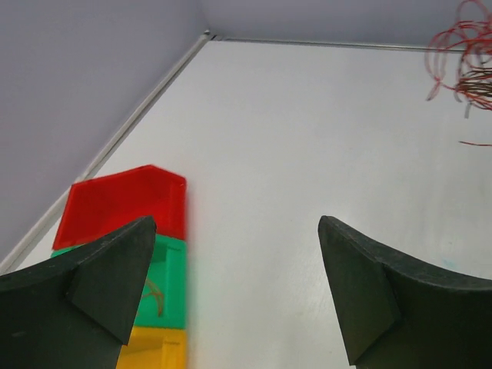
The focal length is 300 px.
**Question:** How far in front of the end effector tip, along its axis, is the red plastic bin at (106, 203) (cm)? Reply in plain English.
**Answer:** The forward distance from the fingertips along the gripper's pointing direction to the red plastic bin at (106, 203) is 22.4 cm.

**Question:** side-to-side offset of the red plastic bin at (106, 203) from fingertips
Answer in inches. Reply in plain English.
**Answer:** Laterally, the red plastic bin at (106, 203) lies away from the gripper tips by 9.3 in left.

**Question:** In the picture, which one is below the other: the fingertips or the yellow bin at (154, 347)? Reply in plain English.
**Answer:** The yellow bin at (154, 347) appears below the fingertips in the picture.

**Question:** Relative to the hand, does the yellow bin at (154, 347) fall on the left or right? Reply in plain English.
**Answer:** Measured against the claw, the yellow bin at (154, 347) lies left.

